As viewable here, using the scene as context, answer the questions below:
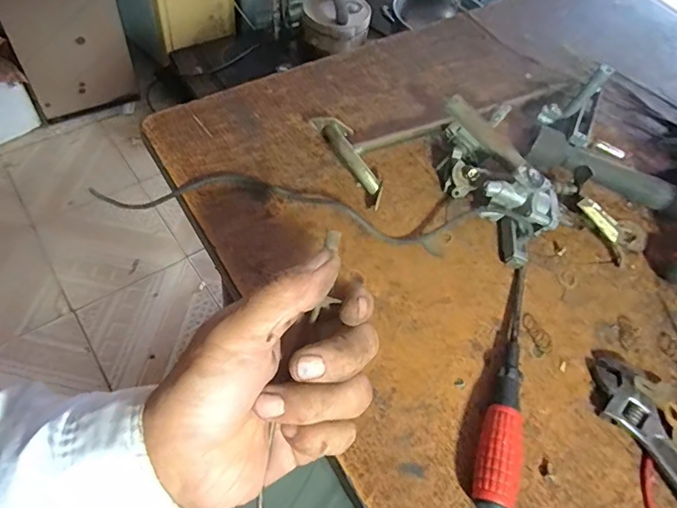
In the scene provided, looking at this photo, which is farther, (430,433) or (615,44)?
(615,44)

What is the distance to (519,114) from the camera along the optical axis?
1.470ft

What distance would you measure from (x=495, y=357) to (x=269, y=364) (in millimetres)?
171

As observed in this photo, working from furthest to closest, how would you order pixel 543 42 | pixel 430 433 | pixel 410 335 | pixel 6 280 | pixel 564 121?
1. pixel 6 280
2. pixel 543 42
3. pixel 564 121
4. pixel 410 335
5. pixel 430 433

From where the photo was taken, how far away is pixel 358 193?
1.234 feet

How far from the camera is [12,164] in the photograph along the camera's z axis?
1.308 m

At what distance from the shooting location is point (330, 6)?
1.566 m

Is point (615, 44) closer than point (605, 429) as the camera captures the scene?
No

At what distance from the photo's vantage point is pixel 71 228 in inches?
48.93

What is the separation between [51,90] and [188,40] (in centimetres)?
46.2

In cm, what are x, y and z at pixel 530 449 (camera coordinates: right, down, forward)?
(11.3, 11.6, 29.7)

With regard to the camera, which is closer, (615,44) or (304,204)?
(304,204)

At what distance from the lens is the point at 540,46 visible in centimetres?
50.1

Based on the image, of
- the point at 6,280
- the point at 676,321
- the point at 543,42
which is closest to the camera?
the point at 676,321

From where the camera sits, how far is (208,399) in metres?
0.203

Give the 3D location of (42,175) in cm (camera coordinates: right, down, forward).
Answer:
(-84.4, -22.4, 130.7)

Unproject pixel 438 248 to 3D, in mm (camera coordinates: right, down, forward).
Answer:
(72, -4, 361)

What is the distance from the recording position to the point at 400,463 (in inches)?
11.00

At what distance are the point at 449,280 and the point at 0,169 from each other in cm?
143.0

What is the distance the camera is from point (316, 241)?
0.351 metres

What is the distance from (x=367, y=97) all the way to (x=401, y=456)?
300mm

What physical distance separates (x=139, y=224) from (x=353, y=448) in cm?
113.5

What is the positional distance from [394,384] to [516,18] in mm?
423
